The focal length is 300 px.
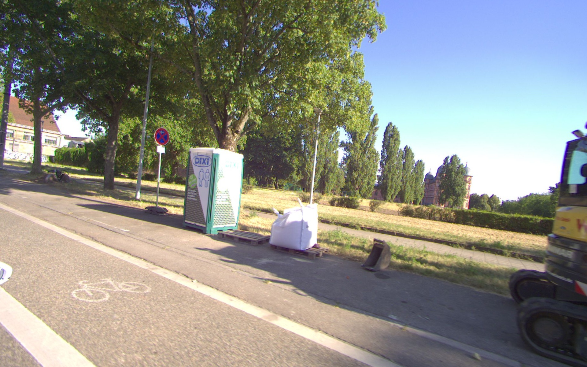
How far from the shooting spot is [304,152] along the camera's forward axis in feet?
178

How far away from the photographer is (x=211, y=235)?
26.7 feet

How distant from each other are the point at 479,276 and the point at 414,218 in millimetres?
11468

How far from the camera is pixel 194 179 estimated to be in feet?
27.8

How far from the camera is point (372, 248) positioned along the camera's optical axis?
7859mm

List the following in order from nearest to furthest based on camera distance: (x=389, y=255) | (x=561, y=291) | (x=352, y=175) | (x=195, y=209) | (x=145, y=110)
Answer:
(x=561, y=291), (x=389, y=255), (x=195, y=209), (x=145, y=110), (x=352, y=175)

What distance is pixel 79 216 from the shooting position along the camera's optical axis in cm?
884

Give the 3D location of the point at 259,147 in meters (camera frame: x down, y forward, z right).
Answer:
(-8.47, 59.71, -6.94)

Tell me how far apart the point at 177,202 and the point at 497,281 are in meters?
13.7

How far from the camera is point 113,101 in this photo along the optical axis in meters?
15.7

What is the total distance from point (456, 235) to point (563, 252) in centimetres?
787

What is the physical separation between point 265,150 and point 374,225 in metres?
49.1

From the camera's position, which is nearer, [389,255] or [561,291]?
[561,291]

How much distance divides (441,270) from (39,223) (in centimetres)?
971

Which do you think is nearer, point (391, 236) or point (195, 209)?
point (195, 209)

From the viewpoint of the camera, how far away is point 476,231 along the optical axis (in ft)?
45.1

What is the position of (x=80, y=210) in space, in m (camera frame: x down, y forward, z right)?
(0.60, 9.73, -6.91)

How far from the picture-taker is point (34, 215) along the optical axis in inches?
335

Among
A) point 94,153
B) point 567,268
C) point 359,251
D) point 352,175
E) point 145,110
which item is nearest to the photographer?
point 567,268

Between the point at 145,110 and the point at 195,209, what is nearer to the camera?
the point at 195,209

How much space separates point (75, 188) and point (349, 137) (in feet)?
230

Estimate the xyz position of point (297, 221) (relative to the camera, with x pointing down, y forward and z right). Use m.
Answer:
(0.65, 6.82, 0.05)

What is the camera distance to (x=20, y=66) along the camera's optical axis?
20682mm
